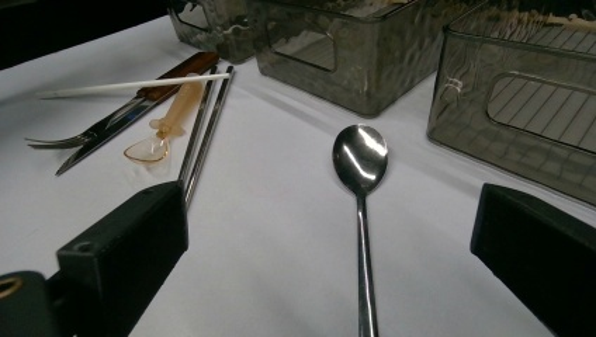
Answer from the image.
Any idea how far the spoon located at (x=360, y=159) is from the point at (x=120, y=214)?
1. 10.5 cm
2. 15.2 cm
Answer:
2
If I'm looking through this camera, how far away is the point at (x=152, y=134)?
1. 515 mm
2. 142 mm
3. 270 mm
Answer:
3
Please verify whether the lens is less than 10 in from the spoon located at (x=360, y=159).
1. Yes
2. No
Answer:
1
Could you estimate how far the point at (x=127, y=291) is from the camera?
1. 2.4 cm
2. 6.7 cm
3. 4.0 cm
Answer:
2
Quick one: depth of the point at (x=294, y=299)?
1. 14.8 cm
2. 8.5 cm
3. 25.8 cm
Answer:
1
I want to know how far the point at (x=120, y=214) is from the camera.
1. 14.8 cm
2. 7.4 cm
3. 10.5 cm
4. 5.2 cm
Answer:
2
